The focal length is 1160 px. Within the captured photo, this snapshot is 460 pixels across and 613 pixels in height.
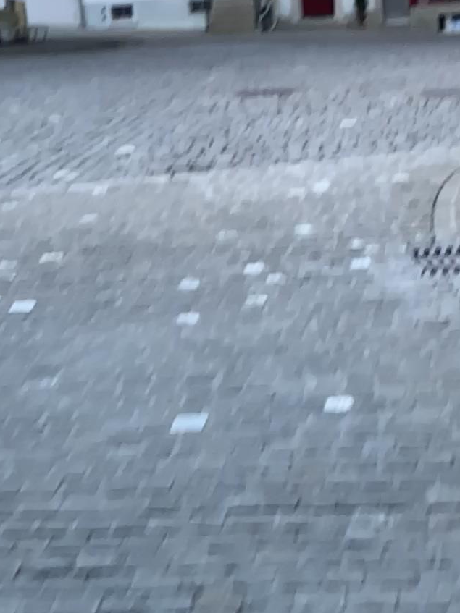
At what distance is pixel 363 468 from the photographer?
328 centimetres

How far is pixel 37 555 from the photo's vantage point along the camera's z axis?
2.90m

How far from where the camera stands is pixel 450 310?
4.66 meters

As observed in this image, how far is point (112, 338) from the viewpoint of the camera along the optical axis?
15.1ft

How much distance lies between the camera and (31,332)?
15.4ft

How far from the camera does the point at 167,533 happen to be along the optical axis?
2966mm

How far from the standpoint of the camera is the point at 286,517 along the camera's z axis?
3016 millimetres

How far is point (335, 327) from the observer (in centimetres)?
457

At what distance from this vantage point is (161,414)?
149 inches
